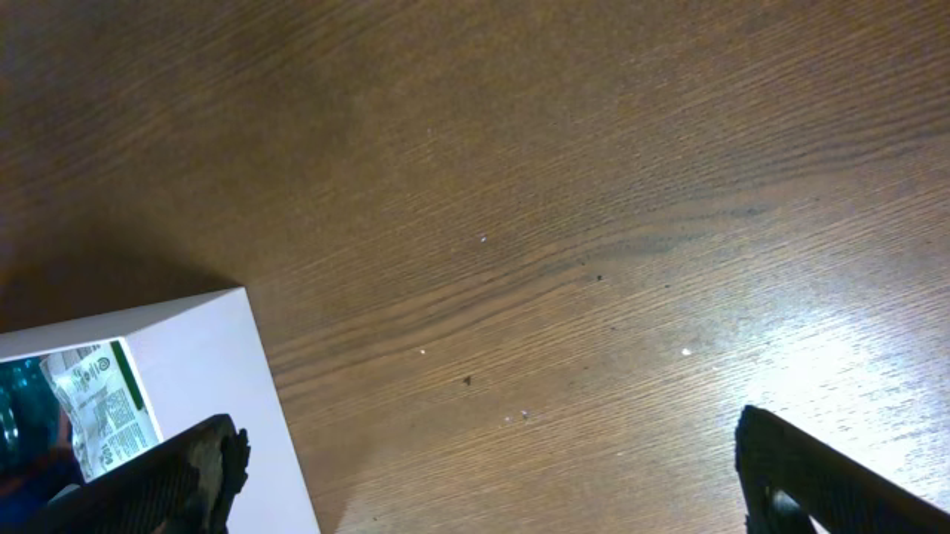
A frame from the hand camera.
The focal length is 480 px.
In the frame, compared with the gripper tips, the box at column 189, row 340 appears higher.
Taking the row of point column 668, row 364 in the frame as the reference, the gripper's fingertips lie below it.
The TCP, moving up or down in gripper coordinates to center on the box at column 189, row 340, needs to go 5.9 centimetres down.
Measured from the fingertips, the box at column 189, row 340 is 19.6 centimetres away.
